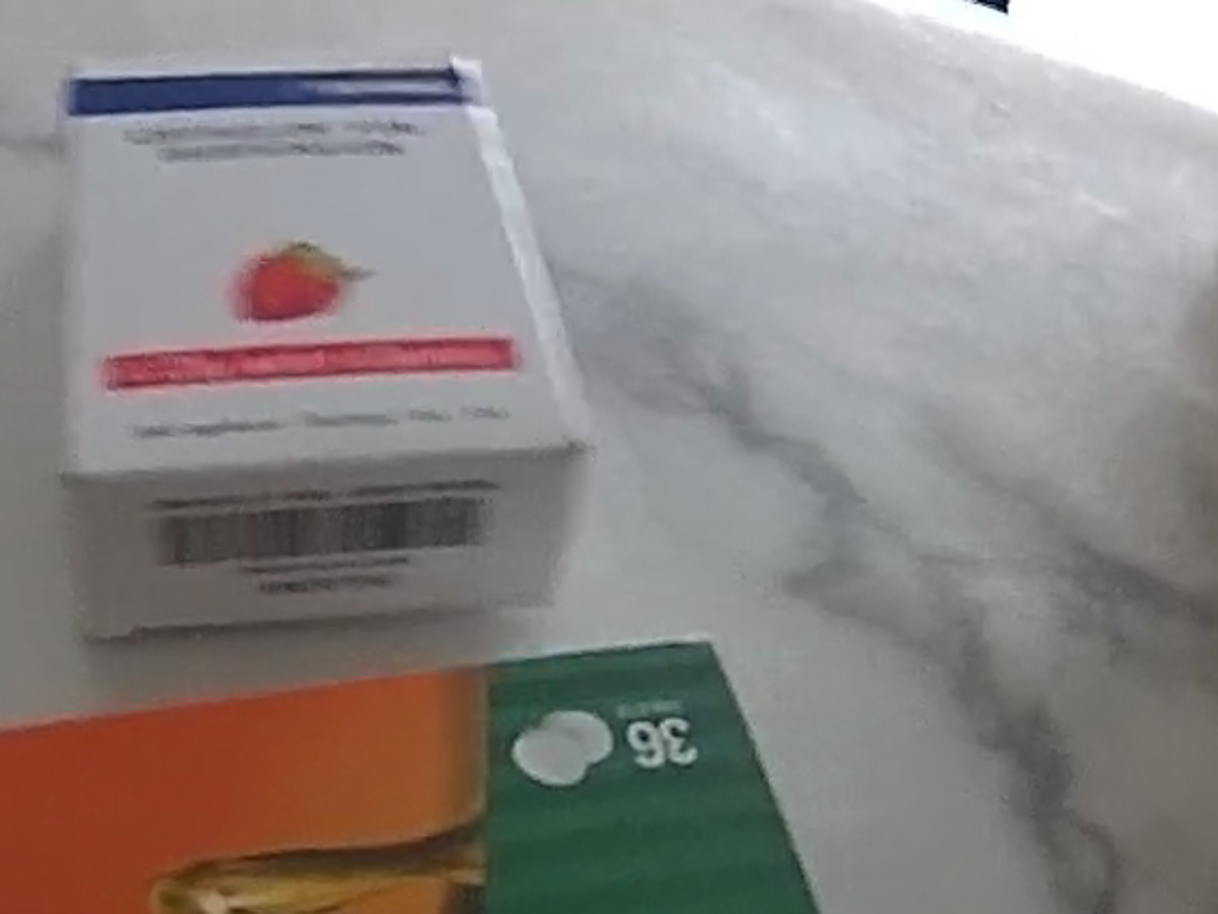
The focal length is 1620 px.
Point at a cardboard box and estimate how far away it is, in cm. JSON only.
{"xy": [318, 390], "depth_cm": 19.2}
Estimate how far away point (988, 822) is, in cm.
20.1
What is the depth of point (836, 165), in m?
0.288
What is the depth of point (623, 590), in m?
0.217
